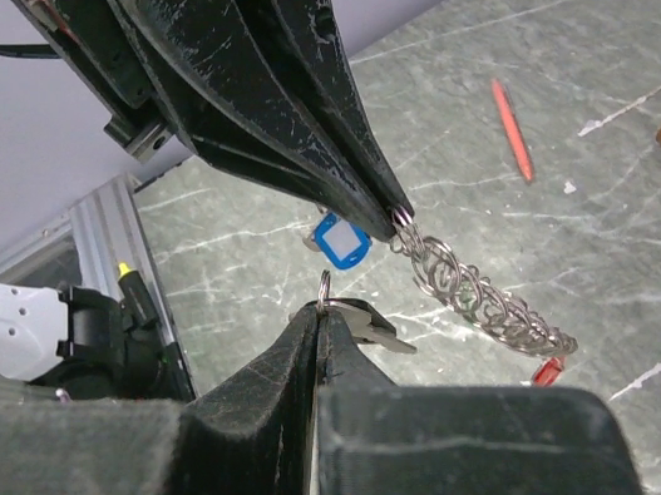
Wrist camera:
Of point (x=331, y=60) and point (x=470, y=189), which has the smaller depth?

point (x=331, y=60)

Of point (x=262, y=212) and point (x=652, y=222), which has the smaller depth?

point (x=652, y=222)

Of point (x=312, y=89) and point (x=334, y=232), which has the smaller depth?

point (x=312, y=89)

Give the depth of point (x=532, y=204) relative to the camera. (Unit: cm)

49.4 centimeters

